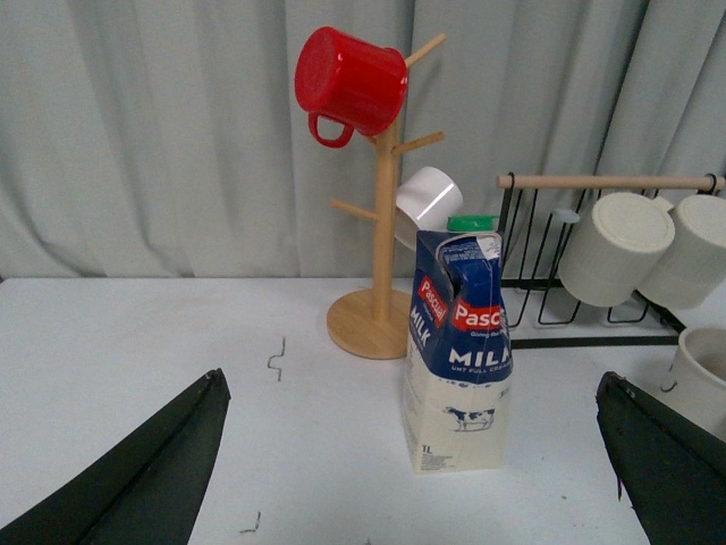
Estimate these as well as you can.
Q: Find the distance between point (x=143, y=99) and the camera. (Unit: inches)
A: 18.7 inches
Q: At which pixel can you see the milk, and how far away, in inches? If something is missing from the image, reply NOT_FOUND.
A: (x=458, y=362), 11.5 inches
